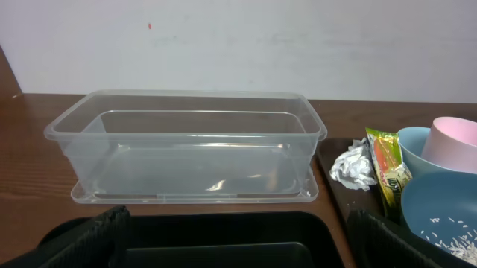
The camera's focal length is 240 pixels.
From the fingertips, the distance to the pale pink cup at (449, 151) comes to 34 centimetres.
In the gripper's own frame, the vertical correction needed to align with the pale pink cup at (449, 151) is 8 centimetres down.
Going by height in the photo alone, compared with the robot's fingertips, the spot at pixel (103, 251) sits lower.
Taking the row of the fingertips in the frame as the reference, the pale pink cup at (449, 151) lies above it.
